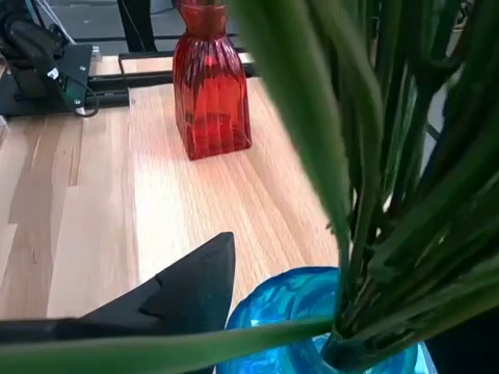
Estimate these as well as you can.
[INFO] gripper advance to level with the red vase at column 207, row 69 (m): 0.139
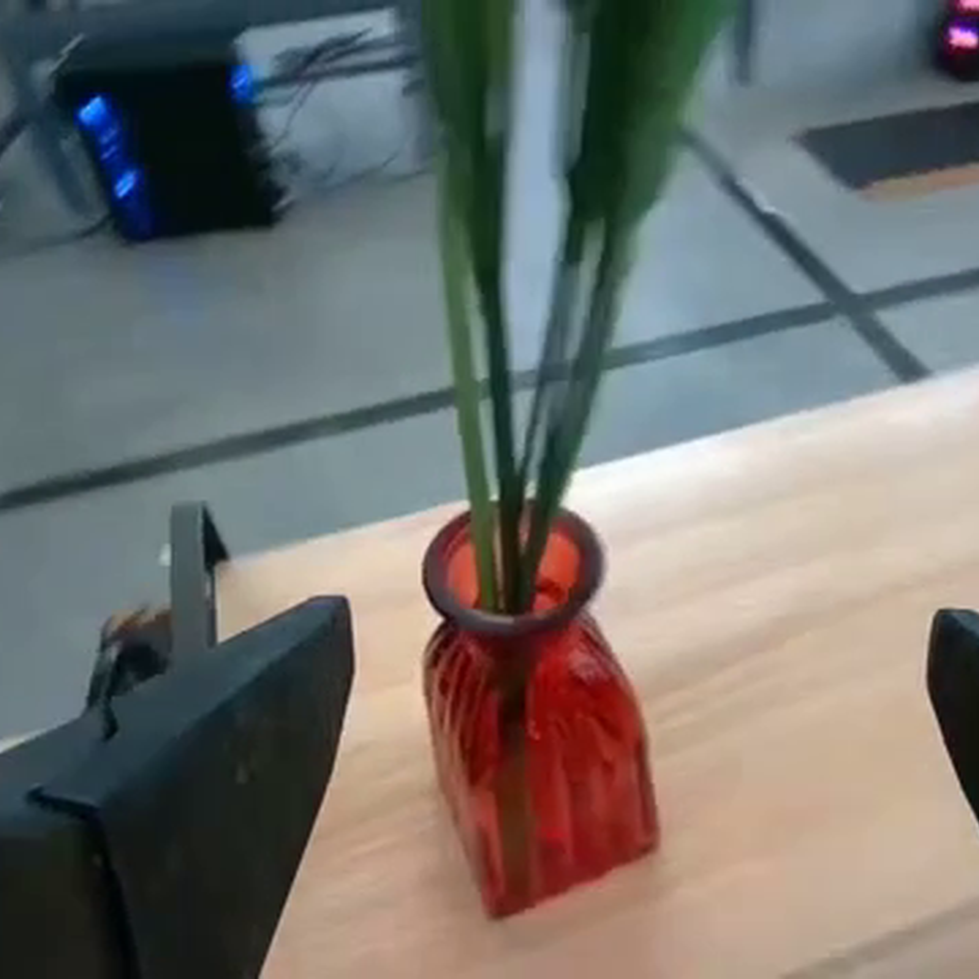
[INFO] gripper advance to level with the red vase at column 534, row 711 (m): 0.072
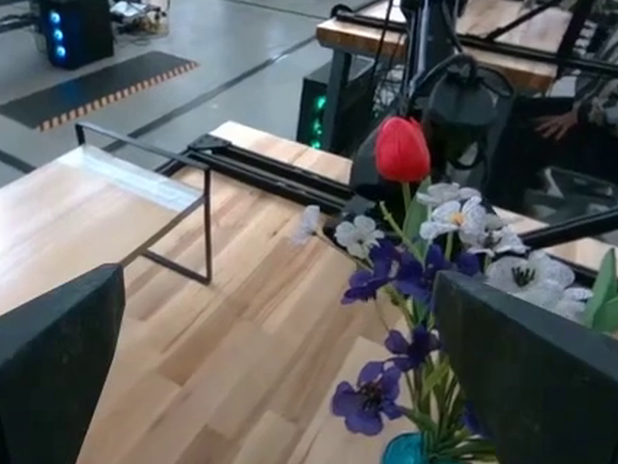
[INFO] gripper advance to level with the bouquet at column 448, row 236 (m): 0.146
